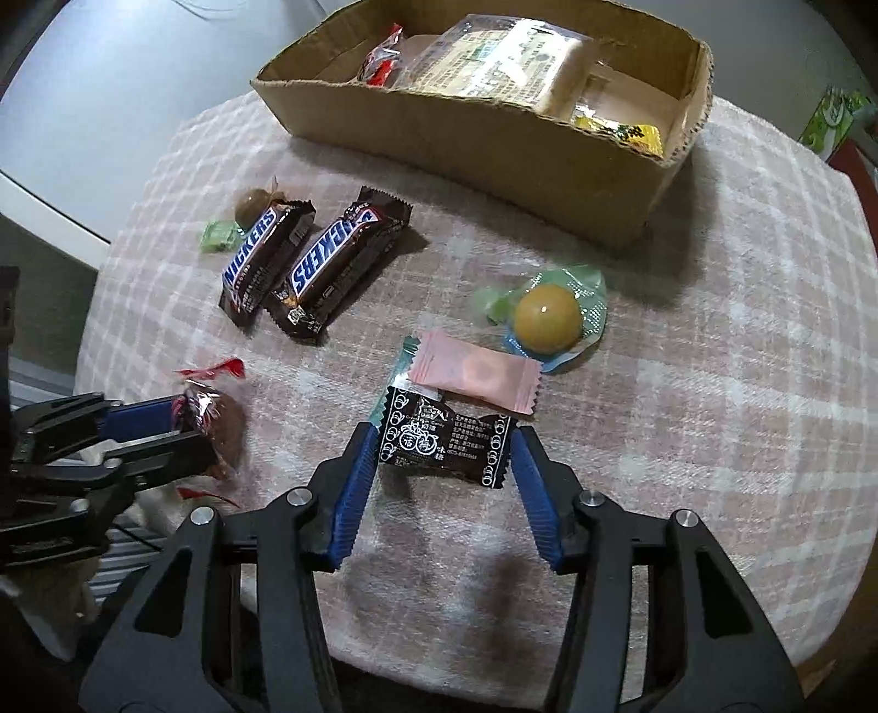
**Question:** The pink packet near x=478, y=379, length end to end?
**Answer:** 5.0cm

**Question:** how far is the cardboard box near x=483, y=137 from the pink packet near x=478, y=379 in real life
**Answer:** 9.3cm

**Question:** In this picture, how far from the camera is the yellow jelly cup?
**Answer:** 12.0cm

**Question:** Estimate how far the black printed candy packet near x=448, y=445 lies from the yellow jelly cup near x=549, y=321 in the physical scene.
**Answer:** 5.8cm

